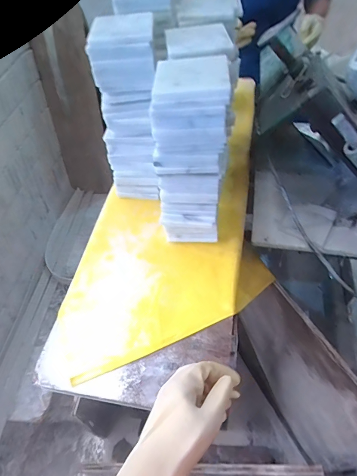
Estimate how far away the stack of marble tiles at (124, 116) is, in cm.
64.5
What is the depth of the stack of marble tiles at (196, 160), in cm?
55.4
